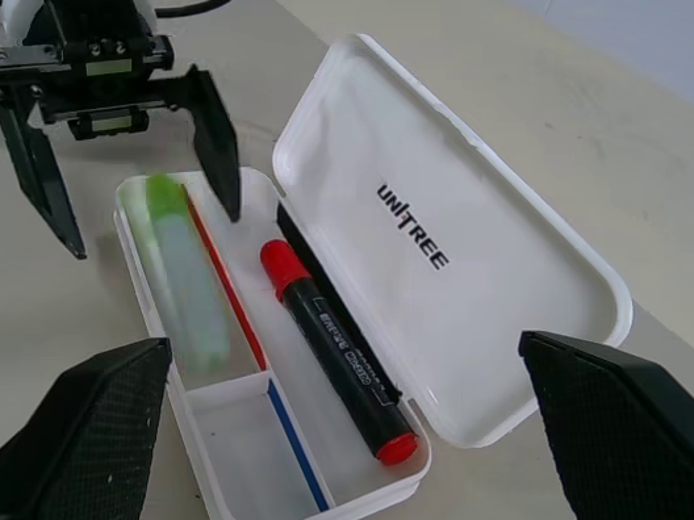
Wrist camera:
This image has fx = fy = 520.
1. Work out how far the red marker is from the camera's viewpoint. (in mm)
202 mm
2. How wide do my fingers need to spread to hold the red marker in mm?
17 mm
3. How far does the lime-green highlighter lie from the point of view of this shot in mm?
240 mm
